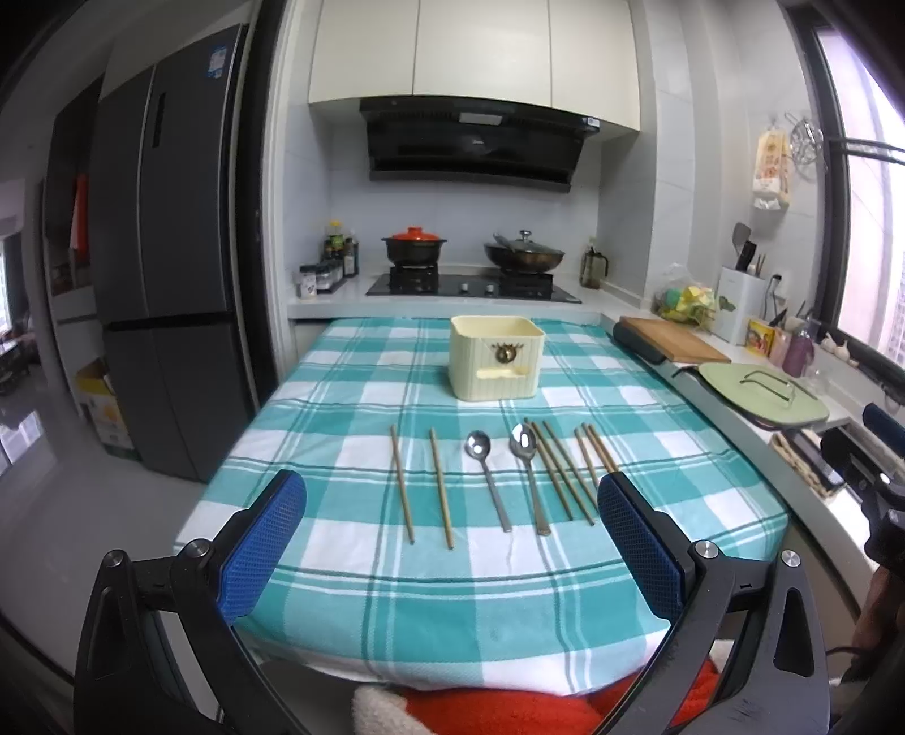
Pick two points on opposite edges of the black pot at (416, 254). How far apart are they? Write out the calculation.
True span ~ 19.1 cm
Edge pixels: (387, 252), (439, 253)
Span in pixels = sqrt((439 - 387)**2 + (253 - 252)**2) = 52 px
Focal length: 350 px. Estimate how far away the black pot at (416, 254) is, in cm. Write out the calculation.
Depth = focal length * true span / span in pixels = 350 * 19.1 / 52 = 128.6 cm
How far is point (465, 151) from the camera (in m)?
1.187
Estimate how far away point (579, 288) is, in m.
1.401
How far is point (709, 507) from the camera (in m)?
0.359
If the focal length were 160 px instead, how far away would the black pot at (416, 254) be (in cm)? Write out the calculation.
Depth = focal length * true span / span in pixels = 160 * 19.1 / 52 = 58.8 cm
